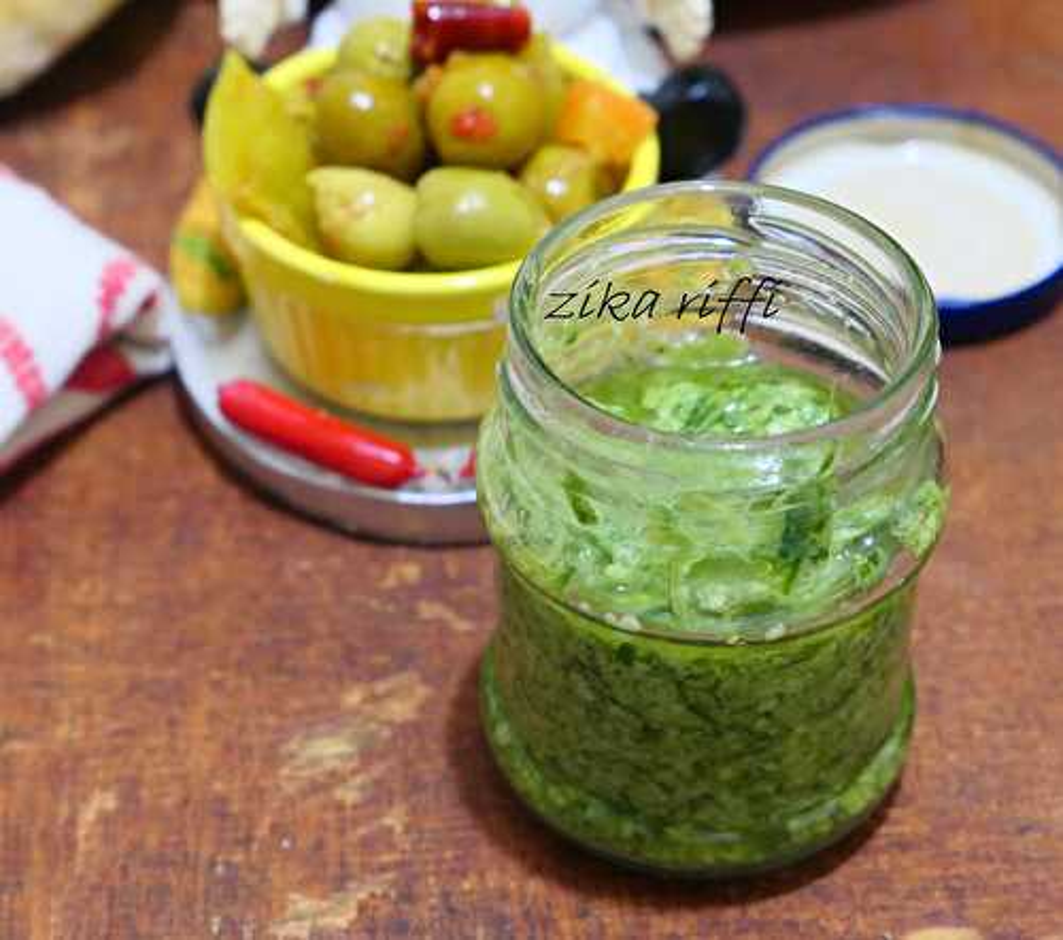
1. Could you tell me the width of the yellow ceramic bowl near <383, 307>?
about 3 in
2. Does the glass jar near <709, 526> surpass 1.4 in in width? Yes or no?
yes
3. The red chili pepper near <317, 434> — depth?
about 16 in
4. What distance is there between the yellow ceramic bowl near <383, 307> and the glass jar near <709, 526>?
about 4 in
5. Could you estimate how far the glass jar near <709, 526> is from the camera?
about 12 in
